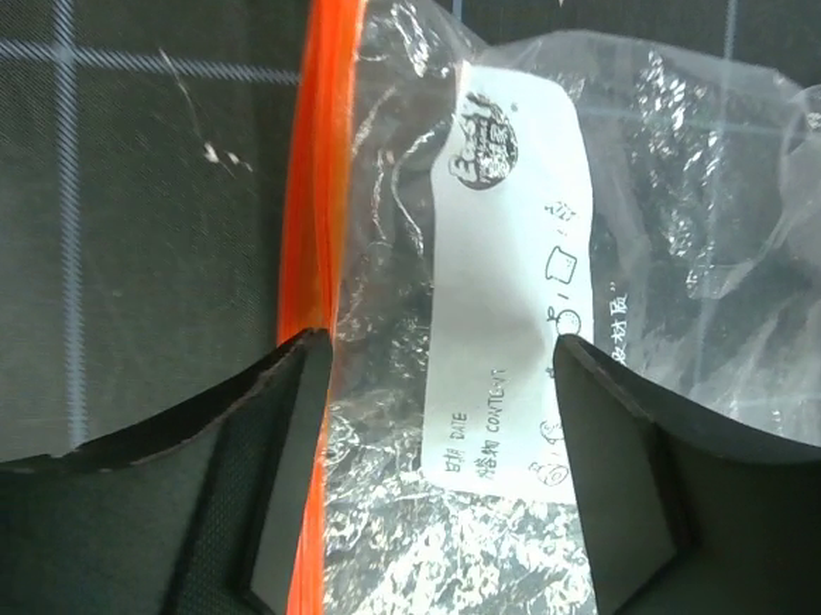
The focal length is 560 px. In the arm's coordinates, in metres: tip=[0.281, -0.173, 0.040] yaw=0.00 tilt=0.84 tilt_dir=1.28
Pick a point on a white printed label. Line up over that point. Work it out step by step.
White printed label: pixel (515, 291)
Going straight down, the gripper lands at: (413, 330)
Offset right in the image ≈ 0.025 m
Offset up in the image ≈ 0.013 m
Image right, in the arm's axes = (cos(yaw), sin(yaw)) = (cos(0.00), sin(0.00)) = (1.000, 0.000)
Image up, in the arm's axes = (-sin(yaw), cos(yaw)) = (0.000, 1.000)
Move = offset right × image right + offset up × image up = 0.025 × (1.000, 0.000) + 0.013 × (0.000, 1.000) = (0.025, 0.013) m
New position = tip + move = (0.281, -0.173) + (0.025, 0.013) = (0.306, -0.160) m
Length of the move = √(0.025² + 0.013²) = 0.028 m
Lined up to begin with (within 0.02 m)? 0.028 ≥ 0.02, so no
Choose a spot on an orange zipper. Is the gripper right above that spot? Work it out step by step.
Orange zipper: pixel (318, 150)
Going straight down, the gripper lands at: (413, 330)
Offset right in the image ≈ -0.029 m
Offset up in the image ≈ 0.054 m
Image right, in the arm's axes = (cos(yaw), sin(yaw)) = (cos(0.00), sin(0.00)) = (1.000, 0.000)
Image up, in the arm's axes = (-sin(yaw), cos(yaw)) = (0.000, 1.000)
Move = offset right × image right + offset up × image up = -0.029 × (1.000, 0.000) + 0.054 × (0.000, 1.000) = (-0.029, 0.054) m
New position = tip + move = (0.281, -0.173) + (-0.029, 0.054) = (0.252, -0.119) m
Length of the move = √((-0.029)² + 0.054²) = 0.061 m
Lined up (within 0.02 m)? 0.061 ≥ 0.02, so no
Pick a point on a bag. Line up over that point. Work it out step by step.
Bag: pixel (677, 192)
Going straight down, the gripper lands at: (413, 330)
Offset right in the image ≈ 0.099 m
Offset up in the image ≈ 0.045 m
Image right, in the arm's axes = (cos(yaw), sin(yaw)) = (cos(0.00), sin(0.00)) = (1.000, 0.000)
Image up, in the arm's axes = (-sin(yaw), cos(yaw)) = (0.000, 1.000)
Move = offset right × image right + offset up × image up = 0.099 × (1.000, 0.000) + 0.045 × (0.000, 1.000) = (0.099, 0.045) m
New position = tip + move = (0.281, -0.173) + (0.099, 0.045) = (0.380, -0.128) m
Length of the move = √(0.099² + 0.045²) = 0.109 m
Lined up to begin with (within 0.02 m)? 0.109 ≥ 0.02, so no
